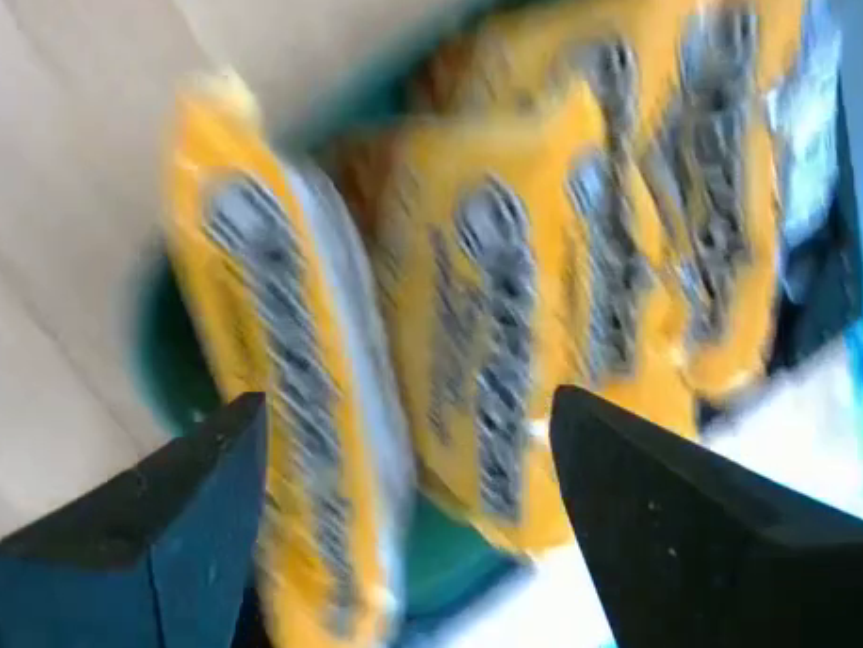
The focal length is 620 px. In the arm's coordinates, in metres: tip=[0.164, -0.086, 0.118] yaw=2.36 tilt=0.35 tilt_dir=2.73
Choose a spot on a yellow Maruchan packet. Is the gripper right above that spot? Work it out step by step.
Yellow Maruchan packet: at (481, 240)
Going straight down, the gripper lands at: (347, 374)
Gap right in the picture ~ 0.036 m
Gap up in the picture ~ 0.029 m
Picture right, in the arm's axes = (cos(yaw), sin(yaw)) = (cos(2.36), sin(2.36)) = (-0.710, 0.704)
Picture up, in the arm's axes = (-sin(yaw), cos(yaw)) = (-0.704, -0.710)
Move = gap right * picture right + gap up * picture up = 0.036 * (-0.710, 0.704) + 0.029 * (-0.704, -0.710) = (-0.046, 0.005) m
New position = tip + move = (0.164, -0.086) + (-0.046, 0.005) = (0.118, -0.081) m
Distance to move = sqrt((-0.046)**2 + 0.005**2) = 0.046 m
Lined up (within 0.02 m)? 0.046 >= 0.02, so no
